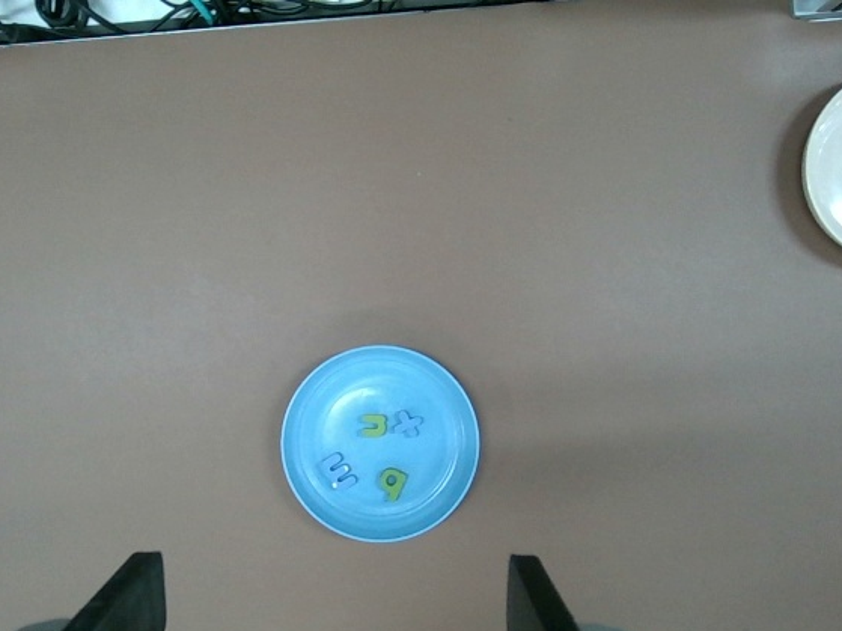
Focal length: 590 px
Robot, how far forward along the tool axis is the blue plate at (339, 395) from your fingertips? 0.444 m
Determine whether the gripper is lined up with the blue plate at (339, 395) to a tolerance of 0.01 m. No
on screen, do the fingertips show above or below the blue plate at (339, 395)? Below
